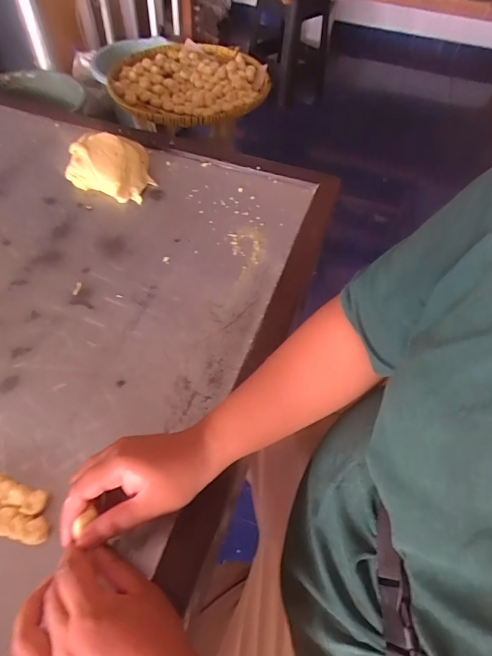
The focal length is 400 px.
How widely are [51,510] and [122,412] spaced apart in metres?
0.113

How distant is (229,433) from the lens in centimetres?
36.9

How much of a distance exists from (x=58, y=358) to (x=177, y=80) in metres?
1.331

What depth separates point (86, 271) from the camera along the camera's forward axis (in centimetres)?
56.3

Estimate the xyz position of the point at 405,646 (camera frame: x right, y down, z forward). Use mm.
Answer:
(97, 194, 242)

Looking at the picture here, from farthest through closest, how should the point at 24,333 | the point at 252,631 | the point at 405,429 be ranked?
the point at 24,333 > the point at 252,631 > the point at 405,429

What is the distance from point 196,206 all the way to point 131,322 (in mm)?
240

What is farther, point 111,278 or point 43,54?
point 43,54

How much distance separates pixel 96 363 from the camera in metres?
0.478

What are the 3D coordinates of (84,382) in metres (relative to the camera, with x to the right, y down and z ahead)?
(-0.188, 0.063, 0.463)

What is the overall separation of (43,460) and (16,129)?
2.080ft

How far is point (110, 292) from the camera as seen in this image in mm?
544

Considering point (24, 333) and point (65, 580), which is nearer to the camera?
point (65, 580)

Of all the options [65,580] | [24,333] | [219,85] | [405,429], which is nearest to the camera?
[405,429]

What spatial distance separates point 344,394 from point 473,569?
0.215m

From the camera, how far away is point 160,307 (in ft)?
1.760

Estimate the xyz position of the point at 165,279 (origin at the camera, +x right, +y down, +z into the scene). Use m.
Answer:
(-0.113, -0.069, 0.559)

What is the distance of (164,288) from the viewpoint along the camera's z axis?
0.549 m

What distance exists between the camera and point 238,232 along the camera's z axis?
0.615m

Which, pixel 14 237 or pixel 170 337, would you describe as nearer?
pixel 170 337

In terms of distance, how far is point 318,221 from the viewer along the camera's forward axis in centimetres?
65.5

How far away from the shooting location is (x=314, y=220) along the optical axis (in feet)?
2.122

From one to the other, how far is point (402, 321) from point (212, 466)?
0.684 ft
